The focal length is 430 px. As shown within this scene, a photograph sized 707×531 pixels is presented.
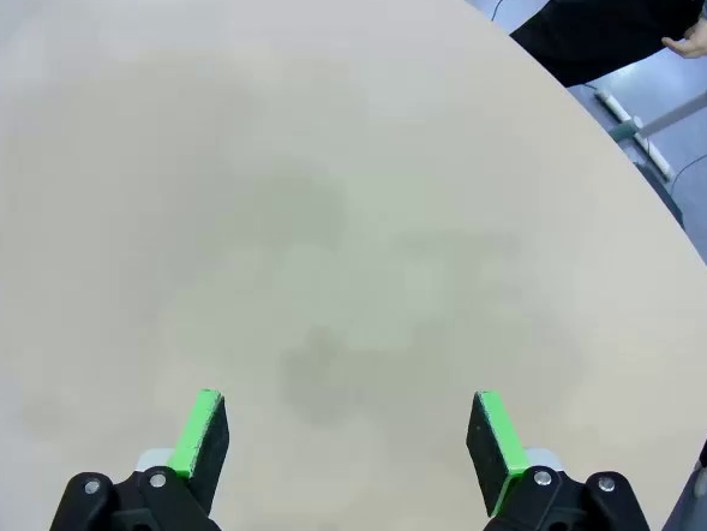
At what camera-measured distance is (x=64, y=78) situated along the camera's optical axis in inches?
9.71

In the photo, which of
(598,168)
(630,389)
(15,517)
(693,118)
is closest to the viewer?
(15,517)

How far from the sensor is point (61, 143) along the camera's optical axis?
240 mm

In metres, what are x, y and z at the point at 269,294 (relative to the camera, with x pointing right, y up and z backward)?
(-0.050, -0.017, -0.255)

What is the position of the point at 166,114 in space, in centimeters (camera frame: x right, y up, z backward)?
(-12.4, 10.1, -25.9)

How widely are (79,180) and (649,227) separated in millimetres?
463

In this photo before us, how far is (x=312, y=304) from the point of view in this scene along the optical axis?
260 mm

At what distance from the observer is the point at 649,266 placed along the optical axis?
327 mm

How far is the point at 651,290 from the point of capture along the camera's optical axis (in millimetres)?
323

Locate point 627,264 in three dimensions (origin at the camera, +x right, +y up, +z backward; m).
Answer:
(0.234, 0.002, -0.320)

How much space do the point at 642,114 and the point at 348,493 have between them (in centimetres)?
207.8

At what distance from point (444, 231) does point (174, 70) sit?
0.720 ft

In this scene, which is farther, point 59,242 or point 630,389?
point 630,389

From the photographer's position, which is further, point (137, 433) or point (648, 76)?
point (648, 76)

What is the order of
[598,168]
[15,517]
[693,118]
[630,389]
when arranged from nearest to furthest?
[15,517] < [630,389] < [598,168] < [693,118]

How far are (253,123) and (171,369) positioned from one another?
0.16m

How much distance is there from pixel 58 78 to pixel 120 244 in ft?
0.48

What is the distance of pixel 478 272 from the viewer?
286 millimetres

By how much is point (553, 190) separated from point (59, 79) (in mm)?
387

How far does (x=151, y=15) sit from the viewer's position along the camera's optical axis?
0.27m

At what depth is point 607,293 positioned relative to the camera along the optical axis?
1.017 ft

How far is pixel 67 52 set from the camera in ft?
0.82

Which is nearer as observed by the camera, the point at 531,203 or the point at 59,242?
the point at 59,242
